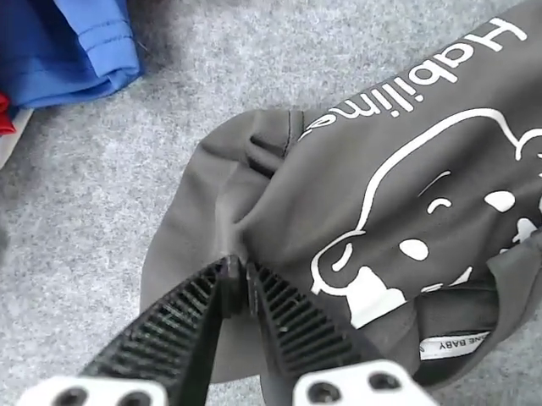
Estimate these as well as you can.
Looking through the camera, the blue shirt at (x=69, y=46) is about 189 mm away.
Point (x=267, y=145) lies at a distance from the blue shirt at (x=69, y=46) of about 110 mm.
Of the two, point (x=228, y=271) and point (x=88, y=320), the one nearest the camera is point (x=228, y=271).
Point (x=355, y=351) and point (x=452, y=26) sit about 164 mm from each other.
Of point (x=267, y=145) and point (x=355, y=351), the one nearer the lens is point (x=355, y=351).
Along the camera's viewing axis, point (x=452, y=26) is 181 mm out.
The vector from point (x=88, y=320) to point (x=228, y=271) has a length of 124 mm.
Measured from the camera, point (x=140, y=259) is 201 mm away.
